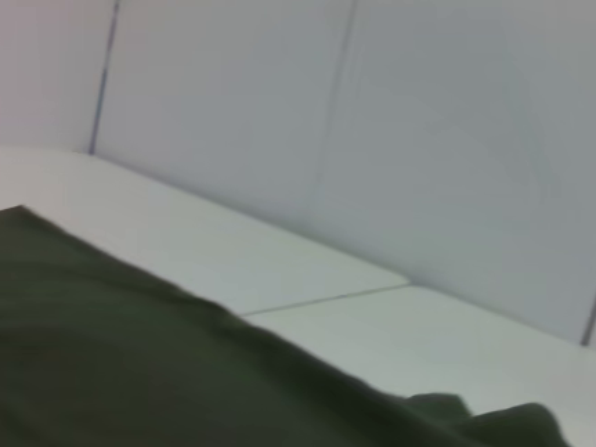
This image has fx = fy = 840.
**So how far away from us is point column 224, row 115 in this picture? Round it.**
106 centimeters

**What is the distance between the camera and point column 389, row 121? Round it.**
95 centimeters

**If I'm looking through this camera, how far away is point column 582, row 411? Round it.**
65 centimeters

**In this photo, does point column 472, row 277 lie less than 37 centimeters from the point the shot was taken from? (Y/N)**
N

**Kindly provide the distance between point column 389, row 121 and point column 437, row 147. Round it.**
7 centimeters

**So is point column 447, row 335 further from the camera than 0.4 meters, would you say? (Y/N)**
Y

